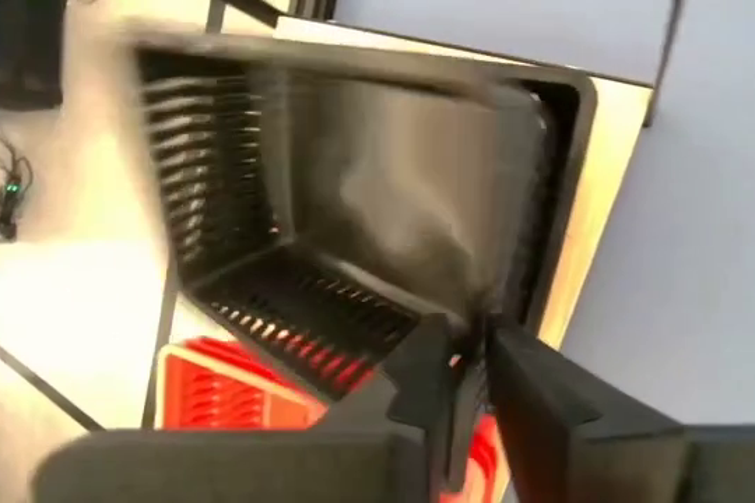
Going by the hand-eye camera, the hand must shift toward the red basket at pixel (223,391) down.
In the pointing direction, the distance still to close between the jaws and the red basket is 8.8 cm.
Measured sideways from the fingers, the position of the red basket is 11.3 cm to the left.
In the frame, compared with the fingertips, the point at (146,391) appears lower.
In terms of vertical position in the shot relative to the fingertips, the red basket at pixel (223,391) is further down.
